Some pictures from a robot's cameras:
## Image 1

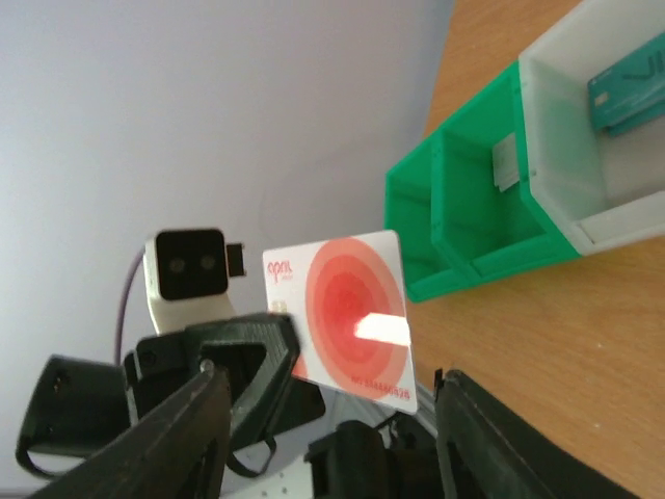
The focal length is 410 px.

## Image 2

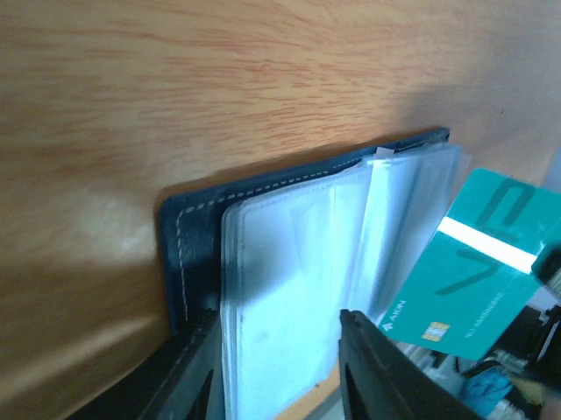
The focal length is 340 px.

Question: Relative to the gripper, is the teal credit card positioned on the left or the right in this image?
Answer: right

